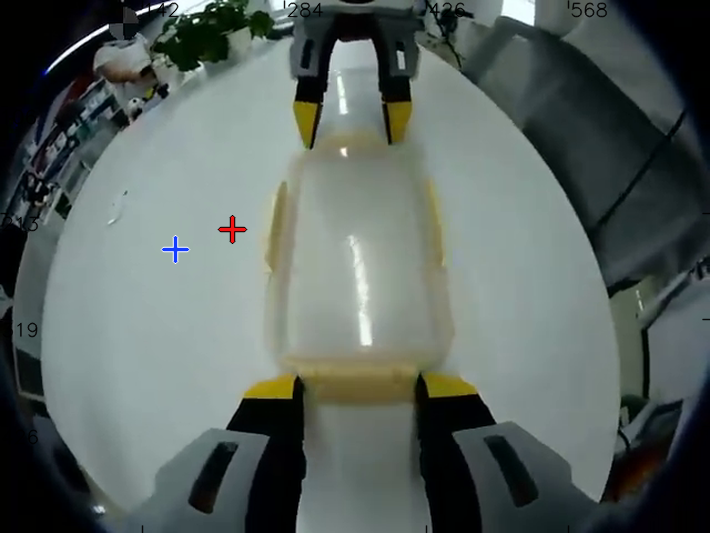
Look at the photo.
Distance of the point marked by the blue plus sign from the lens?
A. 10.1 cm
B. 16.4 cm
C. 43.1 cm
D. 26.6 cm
B.
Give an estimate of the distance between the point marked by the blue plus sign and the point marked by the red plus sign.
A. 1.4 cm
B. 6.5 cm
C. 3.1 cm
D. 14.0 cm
B.
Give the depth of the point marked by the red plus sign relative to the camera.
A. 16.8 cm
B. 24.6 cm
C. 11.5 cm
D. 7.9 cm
A.
